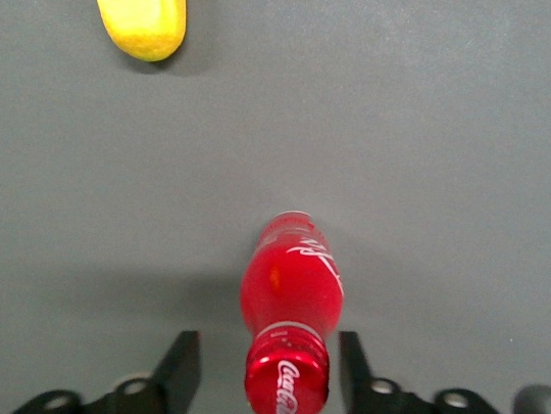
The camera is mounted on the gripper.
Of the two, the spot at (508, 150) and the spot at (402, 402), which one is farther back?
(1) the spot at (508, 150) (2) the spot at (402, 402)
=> (1)
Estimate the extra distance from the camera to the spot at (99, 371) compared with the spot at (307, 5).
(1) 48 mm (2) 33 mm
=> (1)
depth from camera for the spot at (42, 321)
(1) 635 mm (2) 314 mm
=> (2)
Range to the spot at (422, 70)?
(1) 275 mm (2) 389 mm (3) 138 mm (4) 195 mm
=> (1)
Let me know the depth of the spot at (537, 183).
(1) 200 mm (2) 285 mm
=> (2)
